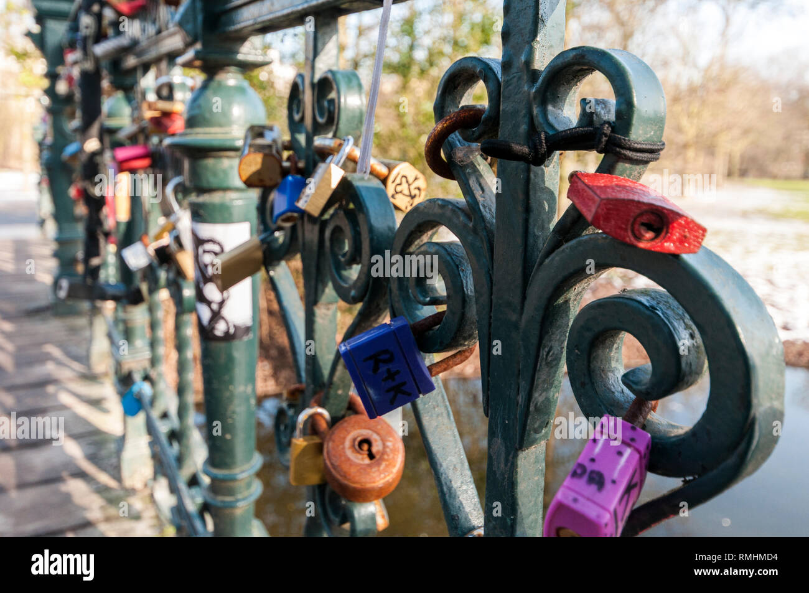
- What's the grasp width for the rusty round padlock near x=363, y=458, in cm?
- Roughly 4.6 cm
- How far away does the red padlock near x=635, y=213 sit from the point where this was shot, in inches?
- Roughly 10.3 in
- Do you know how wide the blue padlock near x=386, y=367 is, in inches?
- Roughly 1.5 in
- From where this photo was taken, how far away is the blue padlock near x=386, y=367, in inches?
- Roughly 14.6 in
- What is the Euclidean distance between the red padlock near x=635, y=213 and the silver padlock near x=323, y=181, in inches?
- Roughly 8.3 in
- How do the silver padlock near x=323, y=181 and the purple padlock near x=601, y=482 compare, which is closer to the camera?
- The purple padlock
